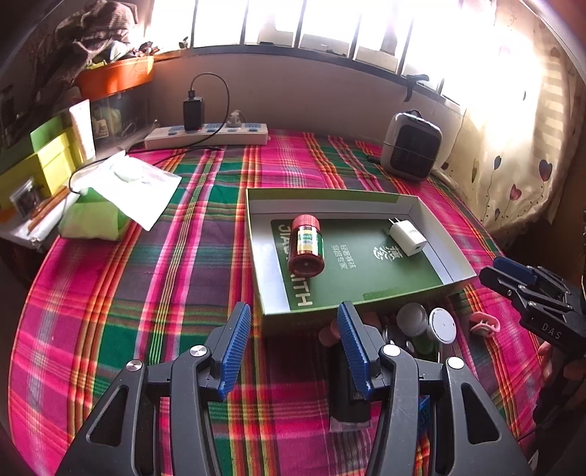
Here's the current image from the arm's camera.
the point at (178, 186) vs the point at (210, 286) farther - The point at (178, 186)
viewer distance to the point at (194, 340) - 150 mm
depth to the point at (222, 126) - 407 mm
camera depth of the point at (468, 218) - 367 mm
the point at (229, 228)–the point at (178, 186) distance - 121 mm
